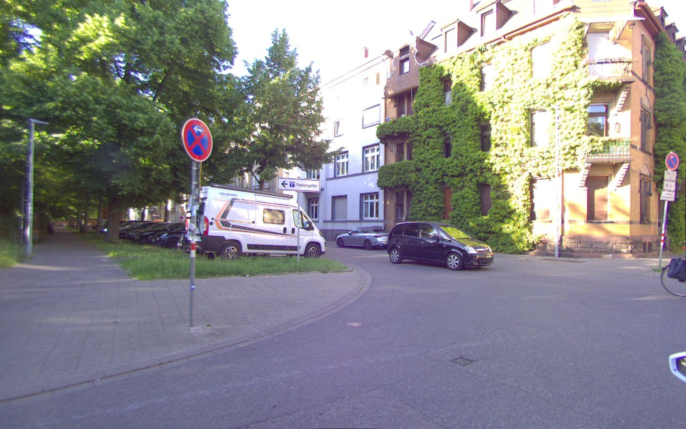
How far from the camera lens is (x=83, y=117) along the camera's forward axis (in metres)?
13.3

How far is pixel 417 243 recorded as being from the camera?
503 inches

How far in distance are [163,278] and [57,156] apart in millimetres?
10676

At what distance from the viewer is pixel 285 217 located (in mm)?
13526

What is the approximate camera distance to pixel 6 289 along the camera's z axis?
6841mm

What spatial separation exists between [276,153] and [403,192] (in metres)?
10.3

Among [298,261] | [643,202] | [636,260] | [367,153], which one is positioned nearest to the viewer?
[298,261]

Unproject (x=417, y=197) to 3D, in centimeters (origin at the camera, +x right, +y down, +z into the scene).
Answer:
(480, -123, 2360)

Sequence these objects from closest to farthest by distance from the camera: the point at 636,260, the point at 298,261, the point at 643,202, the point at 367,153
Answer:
the point at 298,261, the point at 636,260, the point at 643,202, the point at 367,153

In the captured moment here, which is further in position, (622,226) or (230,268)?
(622,226)

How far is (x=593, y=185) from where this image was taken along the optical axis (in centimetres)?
1693

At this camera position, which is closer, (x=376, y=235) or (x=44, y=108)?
(x=44, y=108)

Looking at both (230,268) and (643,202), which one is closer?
(230,268)

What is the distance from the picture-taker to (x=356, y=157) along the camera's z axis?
2933 cm

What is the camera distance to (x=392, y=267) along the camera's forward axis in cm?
1165

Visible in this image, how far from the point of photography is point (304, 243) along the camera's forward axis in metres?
14.2

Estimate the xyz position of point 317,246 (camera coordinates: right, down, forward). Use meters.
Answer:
(-1.17, 1.15, 14.45)

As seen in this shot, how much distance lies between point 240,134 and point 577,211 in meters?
16.2

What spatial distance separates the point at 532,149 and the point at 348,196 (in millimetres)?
15244

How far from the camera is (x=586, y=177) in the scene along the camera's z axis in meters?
17.0

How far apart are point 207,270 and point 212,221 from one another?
288cm

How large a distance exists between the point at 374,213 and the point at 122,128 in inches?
698

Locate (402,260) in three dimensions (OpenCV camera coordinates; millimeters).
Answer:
(2237, 1639, 13815)
